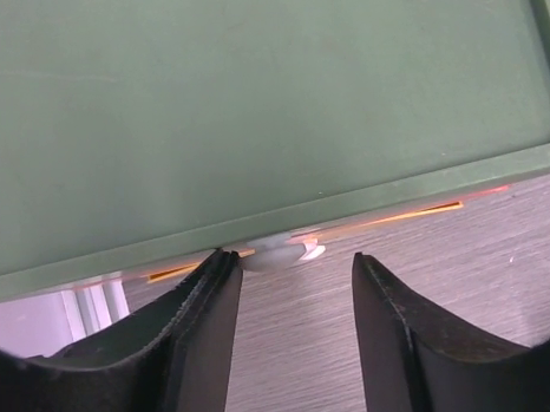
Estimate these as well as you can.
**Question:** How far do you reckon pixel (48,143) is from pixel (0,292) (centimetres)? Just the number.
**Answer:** 3.8

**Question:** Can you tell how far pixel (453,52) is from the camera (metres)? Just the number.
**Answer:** 0.106

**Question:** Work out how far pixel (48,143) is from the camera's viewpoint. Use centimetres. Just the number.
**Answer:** 11.8

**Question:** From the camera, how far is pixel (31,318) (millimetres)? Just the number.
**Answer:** 355

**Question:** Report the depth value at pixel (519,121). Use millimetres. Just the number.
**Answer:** 104

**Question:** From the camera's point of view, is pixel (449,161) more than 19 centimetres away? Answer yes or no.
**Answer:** no

